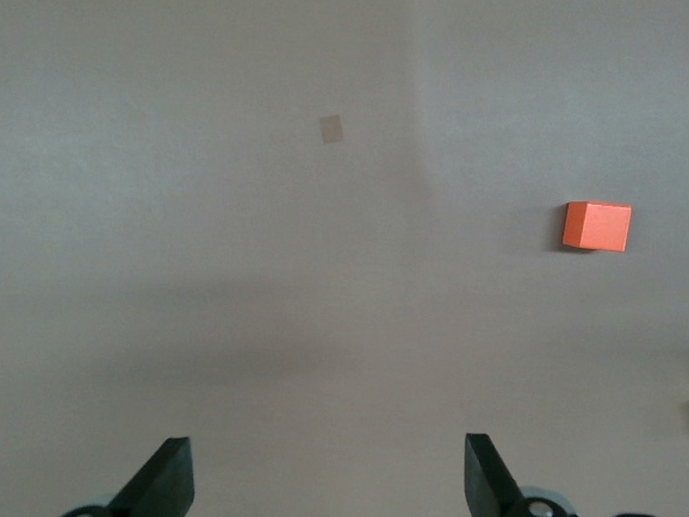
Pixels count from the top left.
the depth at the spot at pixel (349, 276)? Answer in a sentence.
Its depth is about 54.3 centimetres.
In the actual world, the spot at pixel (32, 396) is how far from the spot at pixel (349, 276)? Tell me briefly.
~43.0 centimetres
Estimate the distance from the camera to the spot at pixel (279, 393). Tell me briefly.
About 56.7 centimetres from the camera.
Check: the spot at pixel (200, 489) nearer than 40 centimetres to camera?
no
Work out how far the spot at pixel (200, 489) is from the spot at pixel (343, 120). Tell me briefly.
Looks like 49.2 centimetres.
